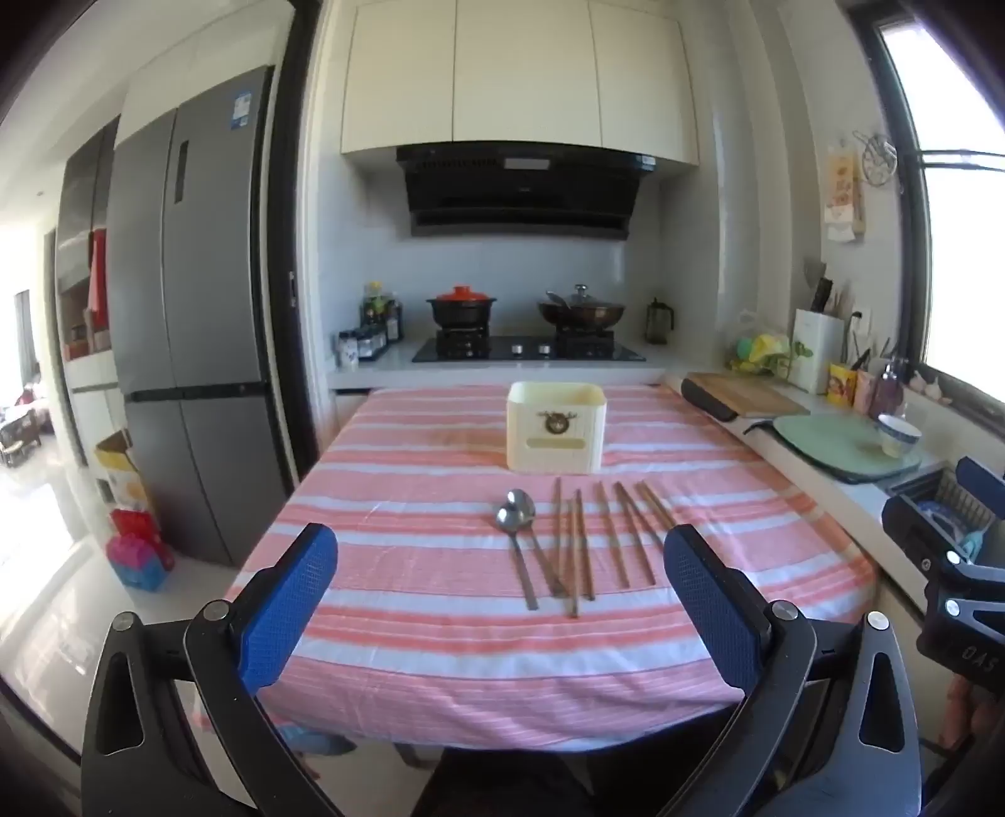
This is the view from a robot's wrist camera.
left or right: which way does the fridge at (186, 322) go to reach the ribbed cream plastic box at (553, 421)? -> Right.
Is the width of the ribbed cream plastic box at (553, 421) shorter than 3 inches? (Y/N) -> N.
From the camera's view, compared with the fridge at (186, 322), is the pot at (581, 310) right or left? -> Right.
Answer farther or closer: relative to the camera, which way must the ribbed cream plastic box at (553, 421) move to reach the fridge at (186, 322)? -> Farther.
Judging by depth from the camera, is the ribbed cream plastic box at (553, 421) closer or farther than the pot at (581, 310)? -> Closer.
